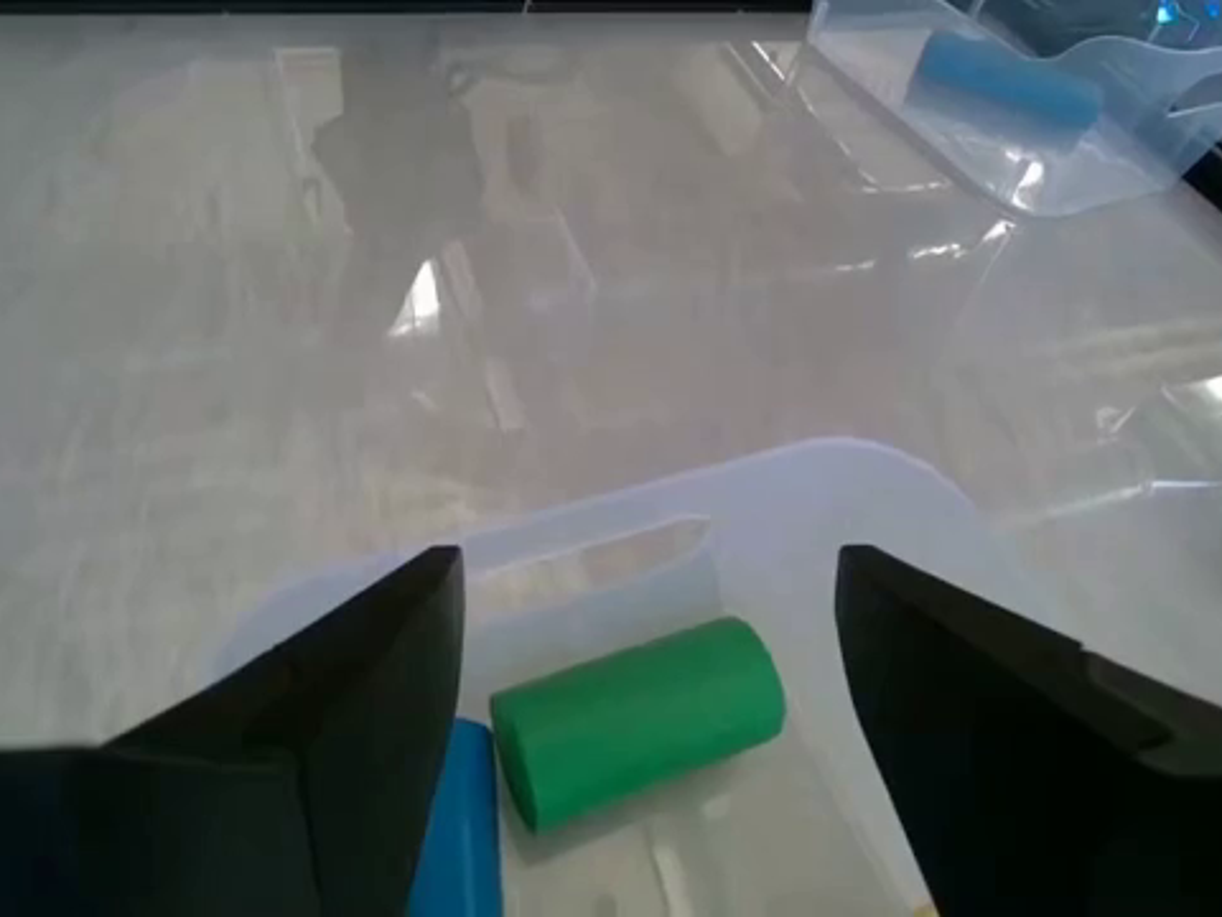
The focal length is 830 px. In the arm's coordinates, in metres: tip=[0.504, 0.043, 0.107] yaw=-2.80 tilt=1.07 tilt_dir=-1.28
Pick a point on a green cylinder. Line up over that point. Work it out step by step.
Green cylinder: at (614, 724)
Where the gripper would land: (581, 800)
Offset right in the picture ≈ 0.006 m
Offset up in the picture ≈ 0.014 m
Picture right, in the arm's axes = (cos(yaw), sin(yaw)) = (cos(-2.80), sin(-2.80)) = (-0.942, -0.335)
Picture up, in the arm's axes = (-sin(yaw), cos(yaw)) = (0.335, -0.942)
Move = offset right × picture right + offset up × picture up = 0.006 × (-0.942, -0.335) + 0.014 × (0.335, -0.942) = (-0.001, -0.015) m
Goal = tip + move = (0.504, 0.043) + (-0.001, -0.015) = (0.503, 0.028) m
Length of the move = √((-0.001)² + (-0.015)²) = 0.015 m
Lined up to begin with (within 0.02 m)? 0.015 < 0.02, so yes
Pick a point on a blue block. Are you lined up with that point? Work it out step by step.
Blue block: at (456, 874)
Where the gripper would land: (581, 800)
Offset right in the picture ≈ -0.024 m
Offset up in the picture ≈ -0.017 m
Picture right, in the arm's axes = (cos(yaw), sin(yaw)) = (cos(-2.80), sin(-2.80)) = (-0.942, -0.335)
Picture up, in the arm's axes = (-sin(yaw), cos(yaw)) = (0.335, -0.942)
Move = offset right × picture right + offset up × picture up = -0.024 × (-0.942, -0.335) + (-0.017) × (0.335, -0.942) = (0.017, 0.024) m
Goal = tip + move = (0.504, 0.043) + (0.017, 0.024) = (0.521, 0.067) m
Length of the move = √(0.017² + 0.024²) = 0.029 m
Lined up (within 0.02 m)? 0.029 ≥ 0.02, so no
